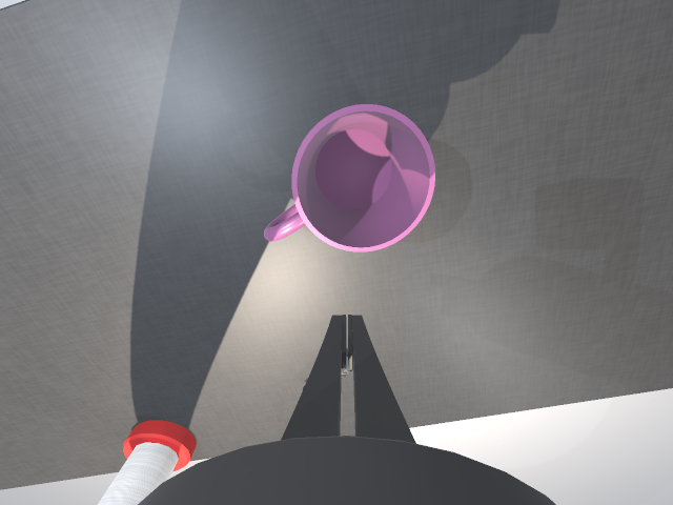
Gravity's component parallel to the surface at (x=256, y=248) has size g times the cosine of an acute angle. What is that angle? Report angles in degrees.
90

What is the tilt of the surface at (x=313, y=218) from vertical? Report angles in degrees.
3

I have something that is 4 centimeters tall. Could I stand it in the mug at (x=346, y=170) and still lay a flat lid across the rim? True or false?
True

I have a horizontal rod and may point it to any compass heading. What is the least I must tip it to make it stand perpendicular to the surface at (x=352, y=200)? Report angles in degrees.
90

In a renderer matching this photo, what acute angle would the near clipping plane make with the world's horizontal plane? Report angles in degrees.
24

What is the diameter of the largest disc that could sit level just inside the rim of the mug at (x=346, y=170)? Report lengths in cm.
7

